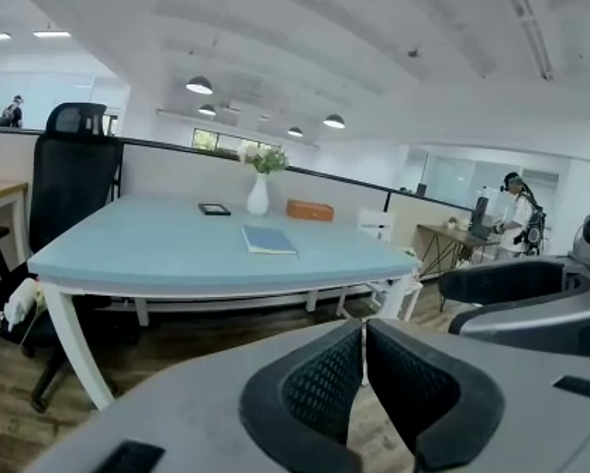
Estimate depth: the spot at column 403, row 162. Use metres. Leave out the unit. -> 4.496
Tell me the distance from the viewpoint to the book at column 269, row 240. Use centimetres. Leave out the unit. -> 72.5
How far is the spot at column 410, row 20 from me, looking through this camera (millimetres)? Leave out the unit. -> 1896
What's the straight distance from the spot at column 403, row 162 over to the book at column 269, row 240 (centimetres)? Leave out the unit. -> 495.5
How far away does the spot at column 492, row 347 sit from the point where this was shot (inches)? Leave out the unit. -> 2.1
